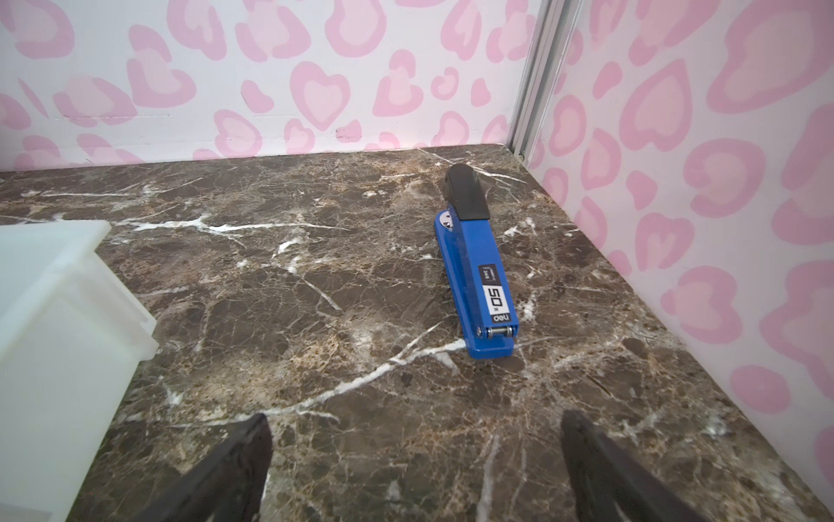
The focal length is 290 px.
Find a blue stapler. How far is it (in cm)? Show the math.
Location: (478, 279)
Edge pixels: (448, 170), (498, 357)
Size in the image = sqrt((498 - 448)**2 + (357 - 170)**2) = 194 px
Actual size ~ 14.4 cm
Depth = focal length * actual size / size in the image = 290 * 14.4 / 194 = 21.5 cm
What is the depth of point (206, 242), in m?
0.265
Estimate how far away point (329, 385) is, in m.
0.186
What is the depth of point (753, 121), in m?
0.218
